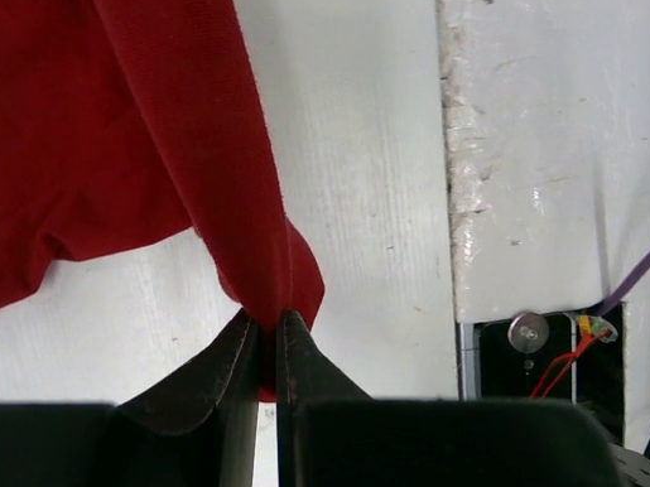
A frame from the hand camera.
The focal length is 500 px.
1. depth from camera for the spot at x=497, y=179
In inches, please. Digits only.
13.5
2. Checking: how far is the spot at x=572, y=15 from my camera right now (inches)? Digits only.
13.2
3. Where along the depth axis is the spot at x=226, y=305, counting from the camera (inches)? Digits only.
12.9
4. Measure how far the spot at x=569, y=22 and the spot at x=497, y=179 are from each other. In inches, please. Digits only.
4.3
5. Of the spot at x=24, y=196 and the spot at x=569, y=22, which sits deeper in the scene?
spot at x=569, y=22
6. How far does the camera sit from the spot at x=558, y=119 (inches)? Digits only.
13.5
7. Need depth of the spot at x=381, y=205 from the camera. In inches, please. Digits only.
13.1
